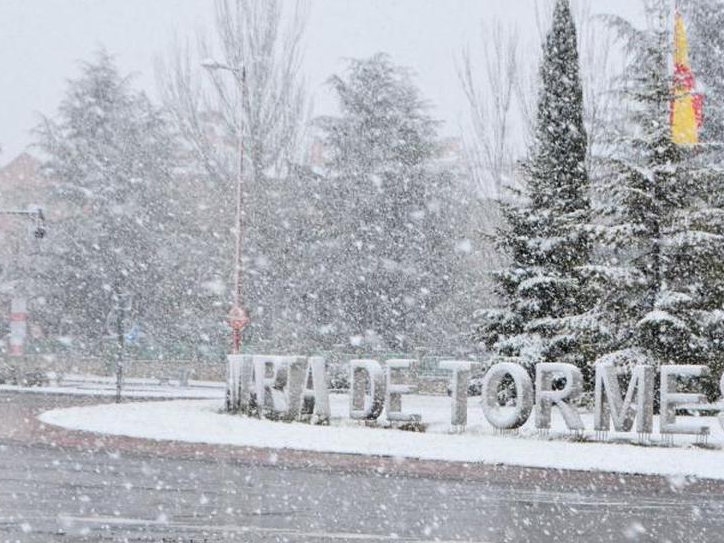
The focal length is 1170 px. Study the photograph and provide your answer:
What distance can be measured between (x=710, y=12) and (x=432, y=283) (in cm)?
1576

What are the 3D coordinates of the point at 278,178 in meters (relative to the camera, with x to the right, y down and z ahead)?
(-3.45, -3.85, 48.41)

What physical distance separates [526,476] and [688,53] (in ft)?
76.8

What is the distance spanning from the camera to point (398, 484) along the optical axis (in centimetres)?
1428

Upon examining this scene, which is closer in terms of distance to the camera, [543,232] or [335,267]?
[543,232]

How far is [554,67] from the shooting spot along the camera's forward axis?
1199 inches

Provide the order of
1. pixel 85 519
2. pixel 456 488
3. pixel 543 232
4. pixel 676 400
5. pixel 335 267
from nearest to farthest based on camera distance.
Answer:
pixel 85 519 < pixel 456 488 < pixel 676 400 < pixel 543 232 < pixel 335 267

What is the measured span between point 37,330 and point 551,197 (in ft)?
95.9

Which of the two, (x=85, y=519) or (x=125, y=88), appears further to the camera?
(x=125, y=88)

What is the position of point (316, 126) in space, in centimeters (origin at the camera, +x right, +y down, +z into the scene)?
(-185, -590, 4746)

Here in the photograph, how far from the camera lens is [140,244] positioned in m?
51.6

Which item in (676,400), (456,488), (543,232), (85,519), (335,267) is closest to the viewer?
(85,519)

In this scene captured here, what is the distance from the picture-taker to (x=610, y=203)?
83.2 feet

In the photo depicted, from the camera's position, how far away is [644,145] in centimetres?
2452

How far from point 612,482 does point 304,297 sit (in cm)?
3250

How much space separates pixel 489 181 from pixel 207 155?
41.4 feet

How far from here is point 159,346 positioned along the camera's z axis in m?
51.5

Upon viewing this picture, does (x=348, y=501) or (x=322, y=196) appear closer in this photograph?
(x=348, y=501)

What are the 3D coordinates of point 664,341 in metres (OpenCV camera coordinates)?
(6.35, 1.47, 24.34)

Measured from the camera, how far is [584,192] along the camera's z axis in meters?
29.7

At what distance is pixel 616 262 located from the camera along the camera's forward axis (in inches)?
1264

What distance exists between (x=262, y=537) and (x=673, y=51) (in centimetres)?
2036

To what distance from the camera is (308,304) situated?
154 feet
